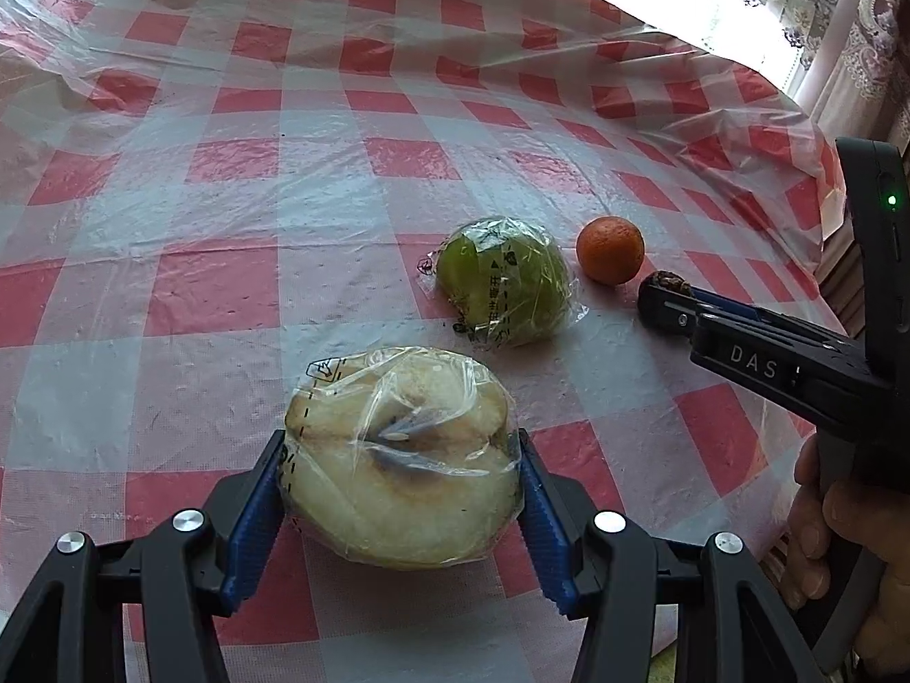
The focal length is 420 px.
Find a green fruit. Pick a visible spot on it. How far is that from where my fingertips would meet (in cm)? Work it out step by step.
Where the fingertips would meet: pixel (400, 444), depth ≈ 13.1 cm
Green fruit: pixel (503, 276), depth ≈ 15.5 cm
Forward = object depth − fingertip depth = 15.5 − 13.1 = 2.4 cm
Right of the fingertips ≈ 3.9 cm
Down from the fingertips ≈ -5.6 cm
Straight-line distance = √(forward² + right² + down²) = √(2.4² + 3.9² + (-5.6)²) = 7.2 cm
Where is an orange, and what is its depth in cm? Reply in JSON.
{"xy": [610, 244], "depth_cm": 19.4}
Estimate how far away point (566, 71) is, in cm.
45.1
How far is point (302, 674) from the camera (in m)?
0.086
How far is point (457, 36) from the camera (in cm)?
41.0
